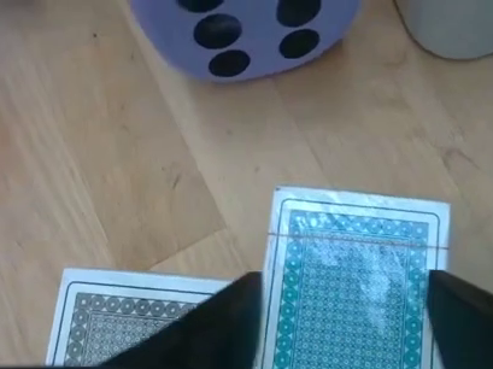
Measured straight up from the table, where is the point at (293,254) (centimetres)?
Roughly 1.9 cm
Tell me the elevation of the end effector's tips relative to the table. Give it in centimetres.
Roughly 5.1 cm
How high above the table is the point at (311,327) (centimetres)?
Roughly 1.8 cm
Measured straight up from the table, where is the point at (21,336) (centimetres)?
Roughly 0.0 cm
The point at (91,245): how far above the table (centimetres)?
Roughly 0.0 cm
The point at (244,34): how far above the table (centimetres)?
Roughly 3.4 cm
